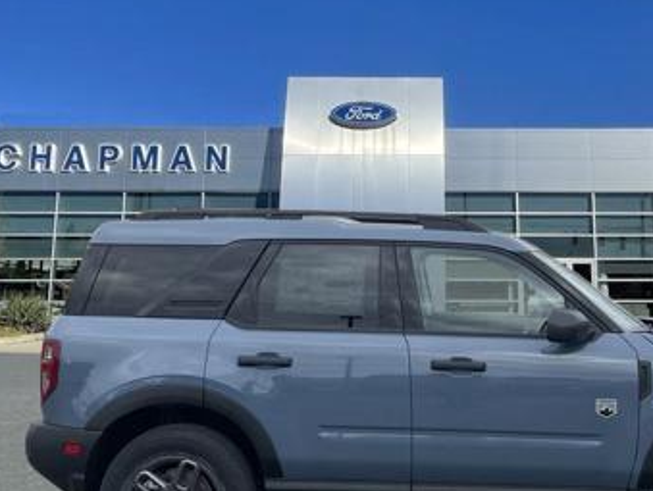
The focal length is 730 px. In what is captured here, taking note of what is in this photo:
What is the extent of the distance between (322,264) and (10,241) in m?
26.2

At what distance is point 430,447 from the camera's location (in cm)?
385

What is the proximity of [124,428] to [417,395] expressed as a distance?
1640 millimetres

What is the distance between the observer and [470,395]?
3805 millimetres

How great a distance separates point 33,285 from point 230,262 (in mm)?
25260

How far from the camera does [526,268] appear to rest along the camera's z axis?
4.07 meters

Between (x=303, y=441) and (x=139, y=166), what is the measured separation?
24432 millimetres

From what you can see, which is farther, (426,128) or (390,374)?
(426,128)

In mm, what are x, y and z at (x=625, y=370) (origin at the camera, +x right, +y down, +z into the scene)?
(1561, 663, 3690)

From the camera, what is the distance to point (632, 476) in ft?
12.1

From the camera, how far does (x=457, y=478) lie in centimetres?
384

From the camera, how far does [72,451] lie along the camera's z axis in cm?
425

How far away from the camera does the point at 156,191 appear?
27.1m

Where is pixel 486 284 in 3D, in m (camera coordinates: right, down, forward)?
(0.93, 0.23, 4.17)

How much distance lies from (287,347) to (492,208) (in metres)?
21.9

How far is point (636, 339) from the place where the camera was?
3783 mm

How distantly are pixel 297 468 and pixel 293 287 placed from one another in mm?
957

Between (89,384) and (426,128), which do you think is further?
(426,128)

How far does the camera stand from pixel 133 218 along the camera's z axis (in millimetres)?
4758

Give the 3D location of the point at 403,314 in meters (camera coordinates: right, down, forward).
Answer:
(0.43, 0.38, 4.05)
